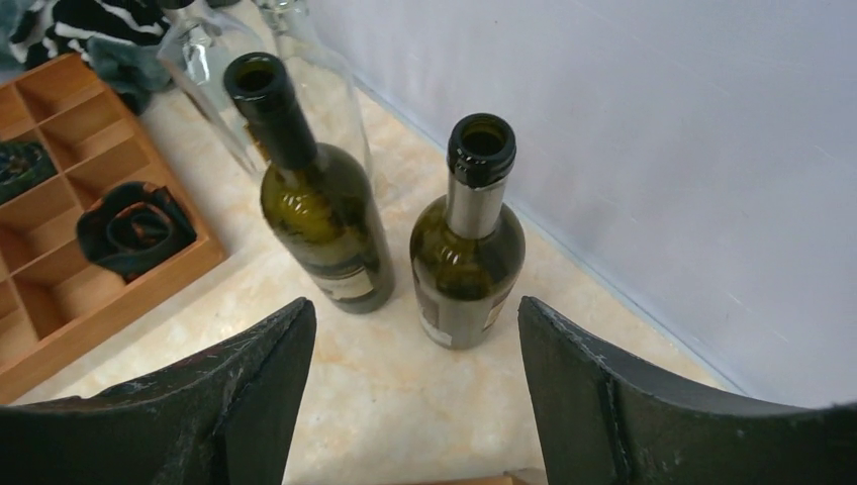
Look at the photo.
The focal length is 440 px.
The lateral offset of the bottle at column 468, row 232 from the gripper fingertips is 25 mm to the right.
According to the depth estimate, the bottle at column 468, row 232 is 231 mm from the camera.
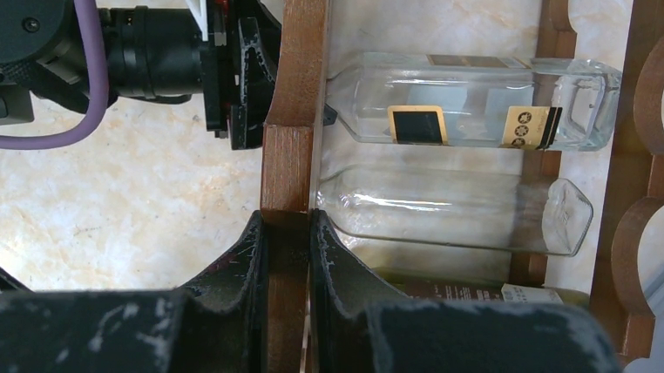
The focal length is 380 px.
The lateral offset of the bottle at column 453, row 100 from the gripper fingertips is 116 mm to the right.
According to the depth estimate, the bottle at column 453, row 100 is 280 mm from the camera.
